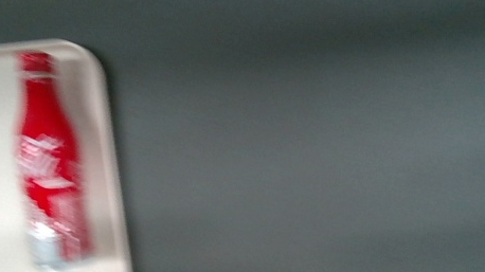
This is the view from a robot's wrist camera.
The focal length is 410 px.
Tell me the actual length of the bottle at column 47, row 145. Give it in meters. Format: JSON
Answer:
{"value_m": 0.196}
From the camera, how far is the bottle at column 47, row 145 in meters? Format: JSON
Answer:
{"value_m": 0.350}
